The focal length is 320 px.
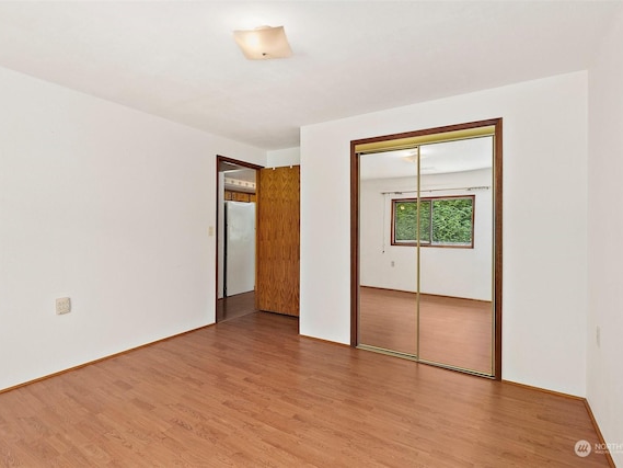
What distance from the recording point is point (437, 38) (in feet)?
6.82

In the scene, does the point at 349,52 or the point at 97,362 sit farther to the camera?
the point at 97,362

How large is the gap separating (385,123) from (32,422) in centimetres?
378

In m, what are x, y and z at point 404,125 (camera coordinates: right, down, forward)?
(0.94, -1.09, 3.26)

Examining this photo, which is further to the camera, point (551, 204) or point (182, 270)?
point (182, 270)

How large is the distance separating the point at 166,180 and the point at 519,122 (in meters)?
3.56

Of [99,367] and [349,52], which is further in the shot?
[99,367]

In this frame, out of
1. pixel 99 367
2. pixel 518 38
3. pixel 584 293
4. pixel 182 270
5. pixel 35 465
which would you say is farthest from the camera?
pixel 182 270

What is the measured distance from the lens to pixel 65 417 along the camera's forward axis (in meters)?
2.16

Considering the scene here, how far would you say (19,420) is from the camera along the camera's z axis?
211cm

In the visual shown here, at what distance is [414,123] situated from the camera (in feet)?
10.5

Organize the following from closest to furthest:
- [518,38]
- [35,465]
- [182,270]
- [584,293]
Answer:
[35,465] → [518,38] → [584,293] → [182,270]

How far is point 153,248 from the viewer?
140 inches

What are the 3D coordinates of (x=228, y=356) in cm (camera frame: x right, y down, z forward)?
(-84, 124, 323)

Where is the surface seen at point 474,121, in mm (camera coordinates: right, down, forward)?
(1459, -1010, 2904)

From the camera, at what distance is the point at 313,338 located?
3.82 meters

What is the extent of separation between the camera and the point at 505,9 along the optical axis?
180 cm

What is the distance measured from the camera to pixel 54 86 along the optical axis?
273 cm

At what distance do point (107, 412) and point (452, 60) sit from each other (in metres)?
3.51

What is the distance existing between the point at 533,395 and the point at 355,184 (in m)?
2.42

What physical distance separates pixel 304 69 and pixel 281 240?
2739mm

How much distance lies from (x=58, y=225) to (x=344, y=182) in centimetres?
277

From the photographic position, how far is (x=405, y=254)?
341 cm
